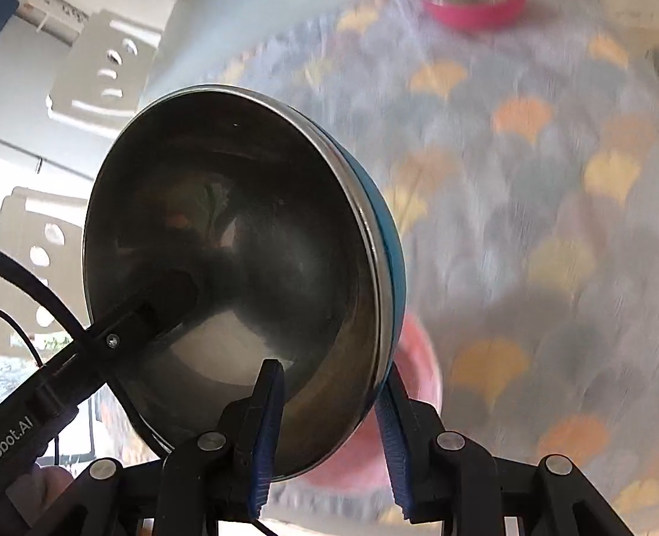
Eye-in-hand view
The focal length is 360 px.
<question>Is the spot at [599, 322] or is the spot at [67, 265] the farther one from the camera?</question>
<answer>spot at [67, 265]</answer>
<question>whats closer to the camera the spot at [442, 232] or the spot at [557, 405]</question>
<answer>spot at [557, 405]</answer>
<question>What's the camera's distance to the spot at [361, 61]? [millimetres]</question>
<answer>382</answer>
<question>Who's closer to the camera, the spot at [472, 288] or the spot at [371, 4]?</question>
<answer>spot at [472, 288]</answer>
